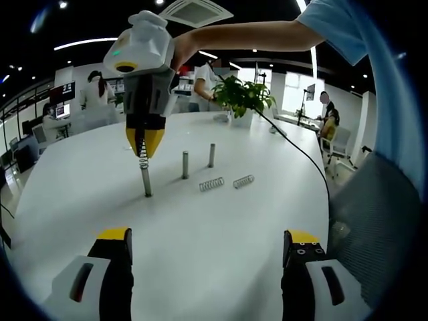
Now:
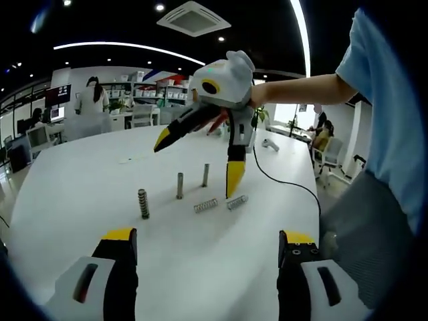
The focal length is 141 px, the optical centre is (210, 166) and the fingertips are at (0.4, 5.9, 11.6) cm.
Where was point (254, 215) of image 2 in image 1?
[261, 195]
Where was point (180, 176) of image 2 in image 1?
[185, 156]
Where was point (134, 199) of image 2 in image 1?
[137, 180]
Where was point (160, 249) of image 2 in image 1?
[162, 228]
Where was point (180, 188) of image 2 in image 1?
[186, 168]
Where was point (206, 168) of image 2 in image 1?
[212, 148]
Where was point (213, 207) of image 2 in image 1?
[219, 186]
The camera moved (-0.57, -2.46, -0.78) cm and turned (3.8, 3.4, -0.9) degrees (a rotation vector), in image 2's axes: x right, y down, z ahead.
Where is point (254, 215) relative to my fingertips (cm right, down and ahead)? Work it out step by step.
Match in image 1: (261, 195)
Lens distortion: too large to triangulate
Depth by eye ≈ 27.2 cm
Right of the camera ≈ 9.1 cm
Down from the camera ≈ 10.2 cm
From the fingertips = (right, down, depth) − fingertips = (9.1, 10.2, 27.2) − (0.4, 5.9, 11.6) = (8.7, 4.3, 15.6) cm
Between the fingers? no
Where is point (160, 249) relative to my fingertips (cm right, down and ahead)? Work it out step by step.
Match in image 1: (162, 228)
Lens distortion: too large to triangulate
Depth by eye ≈ 17.2 cm
Right of the camera ≈ -7.3 cm
Down from the camera ≈ 12.3 cm
From the fingertips = (right, down, depth) − fingertips = (-7.3, 12.3, 17.2) − (0.4, 5.9, 11.6) = (-7.7, 6.4, 5.6) cm
Between the fingers? no
